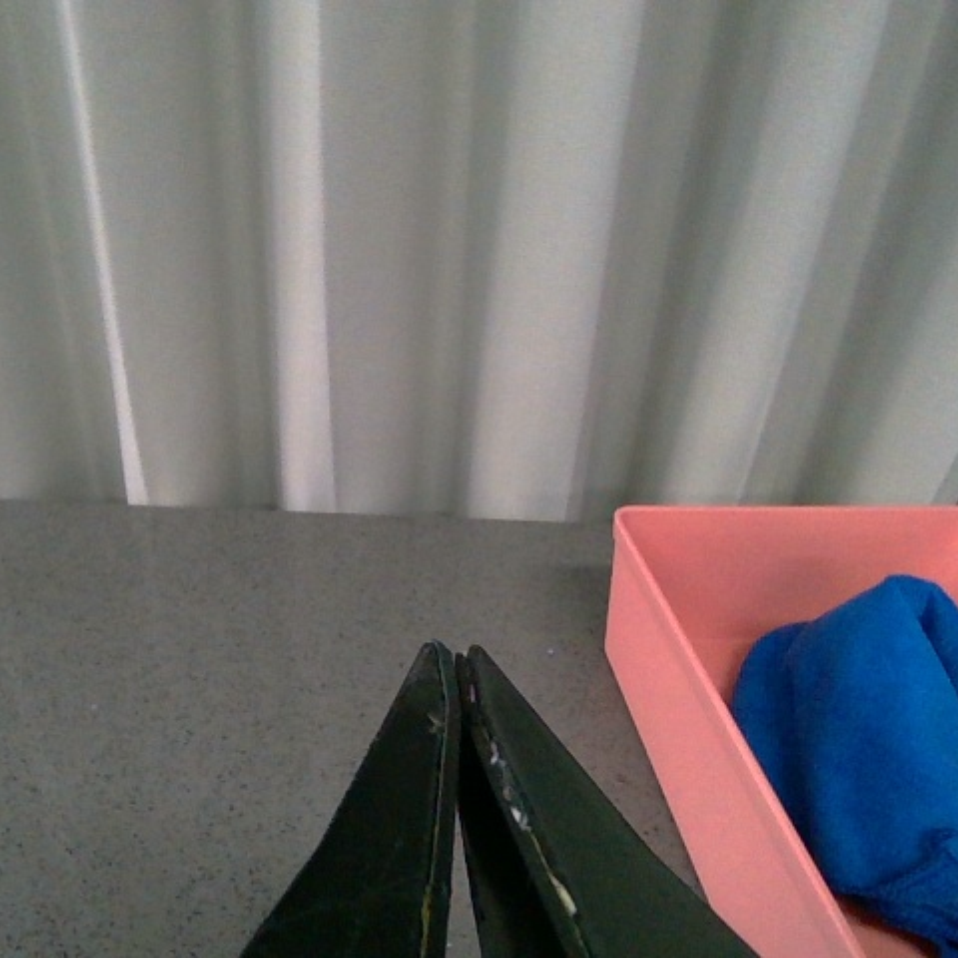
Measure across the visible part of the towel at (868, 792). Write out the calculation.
Actual size ≈ 16.2 cm
Endpoints: (868, 591), (868, 911)
Apparent size = 911 − 591 = 320 px
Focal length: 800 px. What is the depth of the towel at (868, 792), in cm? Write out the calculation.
Depth = focal length × actual size / apparent size = 800 × 16.2 / 320 = 40.5 cm
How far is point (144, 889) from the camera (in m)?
0.39
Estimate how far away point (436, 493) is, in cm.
72.7
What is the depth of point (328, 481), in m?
0.68
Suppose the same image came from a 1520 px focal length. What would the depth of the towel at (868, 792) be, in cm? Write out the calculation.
Depth = focal length × actual size / apparent size = 1520 × 16.2 / 320 = 77.0 cm
